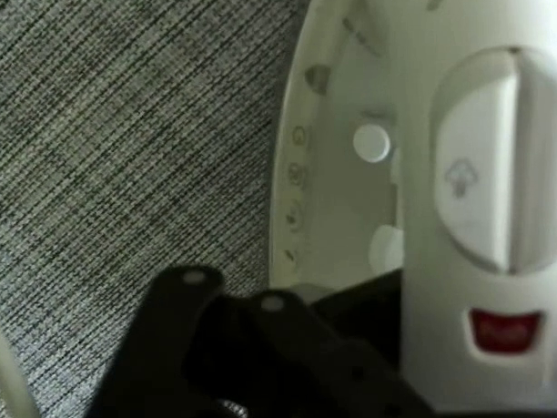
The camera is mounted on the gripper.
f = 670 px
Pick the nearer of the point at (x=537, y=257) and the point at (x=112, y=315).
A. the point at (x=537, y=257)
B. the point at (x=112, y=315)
A
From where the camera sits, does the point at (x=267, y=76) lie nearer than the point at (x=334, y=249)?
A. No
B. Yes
A
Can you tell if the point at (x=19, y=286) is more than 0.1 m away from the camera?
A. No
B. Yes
B
